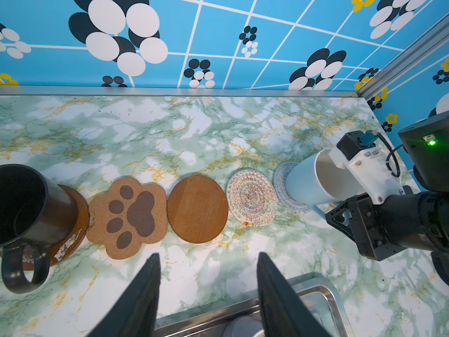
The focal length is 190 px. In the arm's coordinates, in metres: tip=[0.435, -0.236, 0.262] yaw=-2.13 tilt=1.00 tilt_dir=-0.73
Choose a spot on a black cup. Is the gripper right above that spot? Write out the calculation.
Black cup: pixel (9, 207)
Spot straight below the gripper: (165, 267)
Offset right in the picture ≈ -0.211 m
Offset up in the picture ≈ 0.064 m
Picture right, in the arm's axes = (cos(yaw), sin(yaw)) = (cos(-2.13), sin(-2.13)) = (-0.531, -0.848)
Picture up, in the arm's axes = (-sin(yaw), cos(yaw)) = (0.848, -0.531)
Move = offset right × picture right + offset up × picture up = -0.211 × (-0.531, -0.848) + 0.064 × (0.848, -0.531) = (0.166, 0.145) m
New position = tip + move = (0.435, -0.236) + (0.166, 0.145) = (0.601, -0.091) m
Length of the move = √(0.166² + 0.145²) = 0.220 m
Lined up (within 0.02 m)? 0.220 ≥ 0.02, so no
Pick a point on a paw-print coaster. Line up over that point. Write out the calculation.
Paw-print coaster: pixel (129, 217)
Spot straight below the gripper: (165, 267)
Offset right in the picture ≈ -0.065 m
Offset up in the picture ≈ 0.067 m
Picture right, in the arm's axes = (cos(yaw), sin(yaw)) = (cos(-2.13), sin(-2.13)) = (-0.531, -0.848)
Picture up, in the arm's axes = (-sin(yaw), cos(yaw)) = (0.848, -0.531)
Move = offset right × picture right + offset up × picture up = -0.065 × (-0.531, -0.848) + 0.067 × (0.848, -0.531) = (0.091, 0.020) m
New position = tip + move = (0.435, -0.236) + (0.091, 0.020) = (0.526, -0.216) m
Length of the move = √(0.091² + 0.020²) = 0.093 m
Lined up before the move (within 0.02 m)? 0.093 ≥ 0.02, so no
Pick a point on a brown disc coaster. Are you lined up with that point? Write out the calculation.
Brown disc coaster: pixel (197, 208)
Spot straight below the gripper: (165, 267)
Offset right in the picture ≈ 0.047 m
Offset up in the picture ≈ 0.085 m
Picture right, in the arm's axes = (cos(yaw), sin(yaw)) = (cos(-2.13), sin(-2.13)) = (-0.531, -0.848)
Picture up, in the arm's axes = (-sin(yaw), cos(yaw)) = (0.848, -0.531)
Move = offset right × picture right + offset up × picture up = 0.047 × (-0.531, -0.848) + 0.085 × (0.848, -0.531) = (0.047, -0.085) m
New position = tip + move = (0.435, -0.236) + (0.047, -0.085) = (0.482, -0.321) m
Length of the move = √(0.047² + (-0.085)²) = 0.097 m
Lined up (within 0.02 m)? 0.097 ≥ 0.02, so no
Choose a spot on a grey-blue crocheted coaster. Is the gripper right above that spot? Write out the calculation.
Grey-blue crocheted coaster: pixel (280, 182)
Spot straight below the gripper: (165, 267)
Offset right in the picture ≈ 0.223 m
Offset up in the picture ≈ 0.145 m
Picture right, in the arm's axes = (cos(yaw), sin(yaw)) = (cos(-2.13), sin(-2.13)) = (-0.531, -0.848)
Picture up, in the arm's axes = (-sin(yaw), cos(yaw)) = (0.848, -0.531)
Move = offset right × picture right + offset up × picture up = 0.223 × (-0.531, -0.848) + 0.145 × (0.848, -0.531) = (0.005, -0.266) m
New position = tip + move = (0.435, -0.236) + (0.005, -0.266) = (0.440, -0.502) m
Length of the move = √(0.005² + (-0.266)²) = 0.266 m
Lined up (within 0.02 m)? 0.266 ≥ 0.02, so no
